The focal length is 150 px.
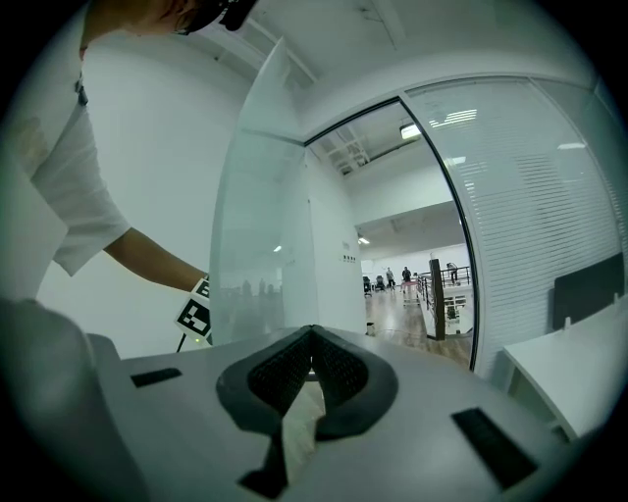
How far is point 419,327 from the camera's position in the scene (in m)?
2.129

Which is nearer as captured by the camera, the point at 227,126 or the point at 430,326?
the point at 227,126

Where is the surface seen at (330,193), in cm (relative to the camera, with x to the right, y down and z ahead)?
(25.9, -87.4, 214.2)

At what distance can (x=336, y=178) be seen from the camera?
2.507 meters

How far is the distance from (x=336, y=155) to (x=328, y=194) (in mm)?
1001

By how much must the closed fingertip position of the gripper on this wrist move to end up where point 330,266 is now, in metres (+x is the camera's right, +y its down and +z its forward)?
(0.208, 0.122, 1.612)

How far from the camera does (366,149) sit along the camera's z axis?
2.423 meters

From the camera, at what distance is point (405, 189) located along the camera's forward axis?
7.433 feet

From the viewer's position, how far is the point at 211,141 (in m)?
0.793

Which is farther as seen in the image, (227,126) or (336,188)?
(336,188)

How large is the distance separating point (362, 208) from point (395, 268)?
2215mm

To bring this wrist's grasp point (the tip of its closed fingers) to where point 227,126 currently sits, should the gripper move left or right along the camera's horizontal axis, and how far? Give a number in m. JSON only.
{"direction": "left", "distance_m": 0.694}

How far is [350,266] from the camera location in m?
2.223

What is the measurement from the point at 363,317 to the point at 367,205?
1.999 metres

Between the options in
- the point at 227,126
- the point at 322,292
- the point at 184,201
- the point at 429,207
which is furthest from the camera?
the point at 429,207

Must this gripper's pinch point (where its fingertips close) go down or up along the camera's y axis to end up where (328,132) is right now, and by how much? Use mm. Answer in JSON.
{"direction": "up", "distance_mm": 1049}

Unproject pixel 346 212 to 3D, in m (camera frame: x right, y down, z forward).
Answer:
(0.603, -0.698, 2.552)

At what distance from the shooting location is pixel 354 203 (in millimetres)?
2762

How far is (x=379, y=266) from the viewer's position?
4079mm

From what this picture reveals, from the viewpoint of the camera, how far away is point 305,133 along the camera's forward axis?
116.1 cm

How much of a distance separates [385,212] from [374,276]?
2.262m

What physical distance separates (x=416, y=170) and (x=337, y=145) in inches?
59.37

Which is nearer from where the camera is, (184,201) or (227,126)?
(184,201)

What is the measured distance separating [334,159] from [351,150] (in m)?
0.369

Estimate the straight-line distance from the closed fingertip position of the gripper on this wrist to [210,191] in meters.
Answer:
1.024

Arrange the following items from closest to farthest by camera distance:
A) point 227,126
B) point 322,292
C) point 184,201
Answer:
point 184,201
point 227,126
point 322,292

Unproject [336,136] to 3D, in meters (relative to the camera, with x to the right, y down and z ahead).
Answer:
(0.376, -1.874, 2.047)
